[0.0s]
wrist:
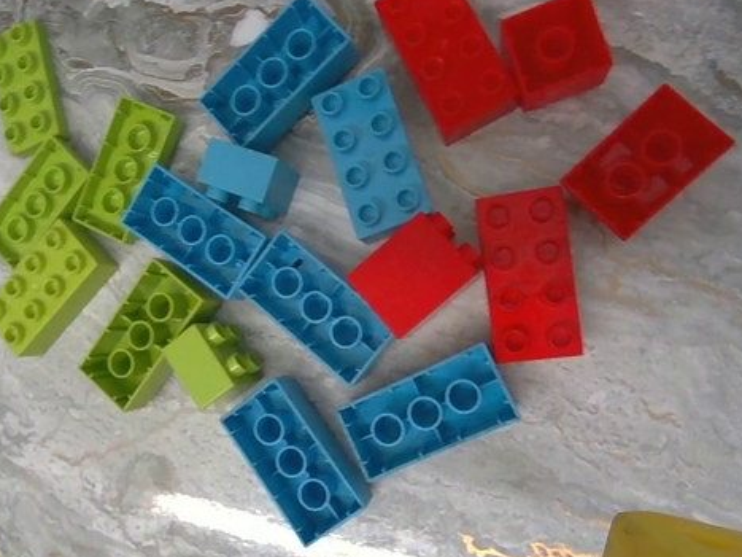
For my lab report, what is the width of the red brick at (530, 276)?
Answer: Roughly 3.1 cm.
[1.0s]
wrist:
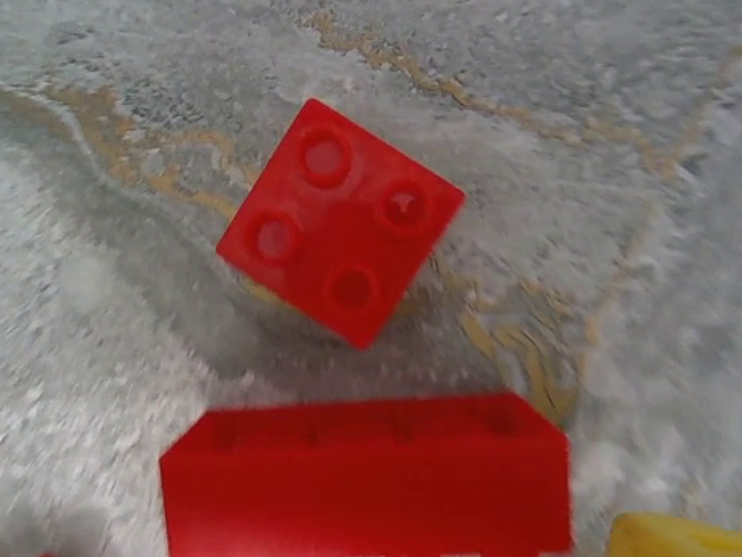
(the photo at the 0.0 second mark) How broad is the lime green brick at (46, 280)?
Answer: I'd put it at 3.6 cm.
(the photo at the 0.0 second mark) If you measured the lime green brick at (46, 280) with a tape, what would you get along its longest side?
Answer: Approximately 6.6 cm.
